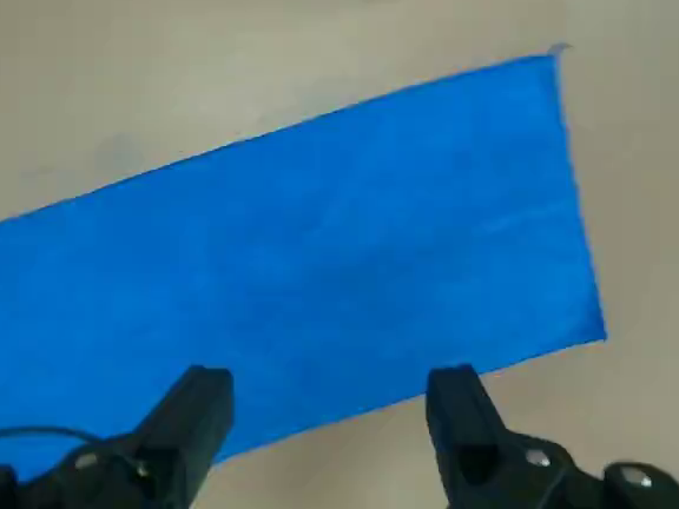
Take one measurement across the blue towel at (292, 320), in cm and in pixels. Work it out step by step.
Real size ≈ 33.7 cm
Edges: (237, 143), (325, 422)
Size in pixels = sqrt((325 - 237)^2 + (422 - 143)^2) = 293 px
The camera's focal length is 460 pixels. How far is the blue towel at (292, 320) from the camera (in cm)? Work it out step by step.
Depth = focal length * real size / size in pixels = 460 * 33.7 / 293 = 52.9 cm
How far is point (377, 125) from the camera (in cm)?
47.8
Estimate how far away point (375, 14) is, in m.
0.463
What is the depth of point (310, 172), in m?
0.483
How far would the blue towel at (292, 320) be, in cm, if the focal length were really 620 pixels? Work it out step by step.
Depth = focal length * real size / size in pixels = 620 * 33.7 / 293 = 71.3 cm
